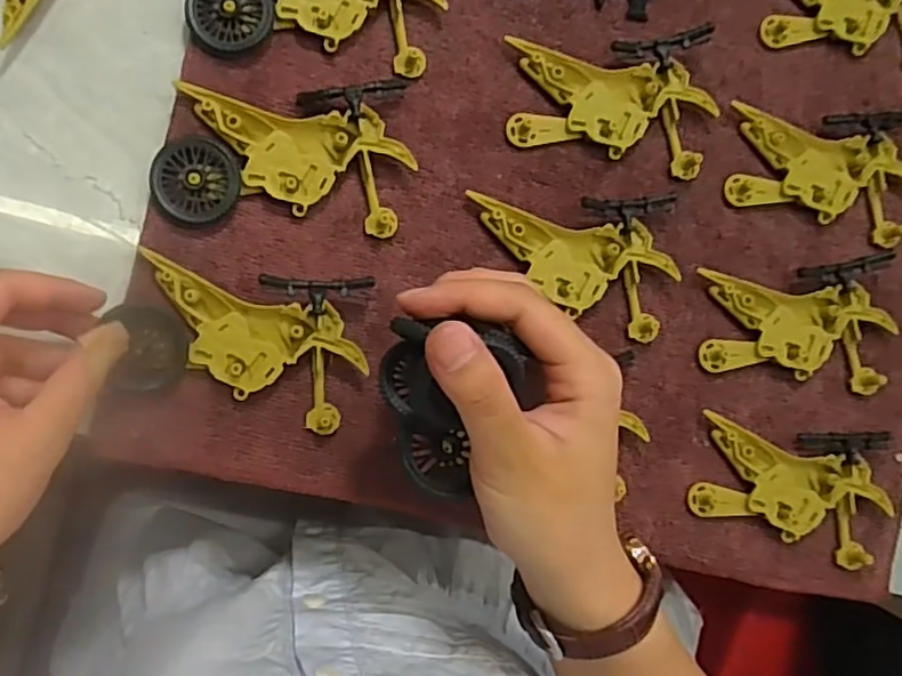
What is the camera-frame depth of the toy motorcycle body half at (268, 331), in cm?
31.0
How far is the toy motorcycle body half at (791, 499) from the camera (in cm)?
34.8
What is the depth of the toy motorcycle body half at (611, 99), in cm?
33.9
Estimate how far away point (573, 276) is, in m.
0.331
